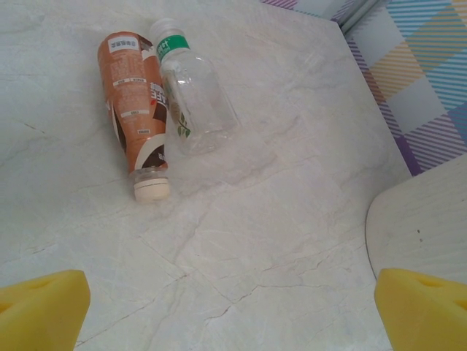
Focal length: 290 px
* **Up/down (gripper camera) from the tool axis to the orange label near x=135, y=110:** up
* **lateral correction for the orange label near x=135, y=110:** left
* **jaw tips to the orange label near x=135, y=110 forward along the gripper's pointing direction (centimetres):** 19
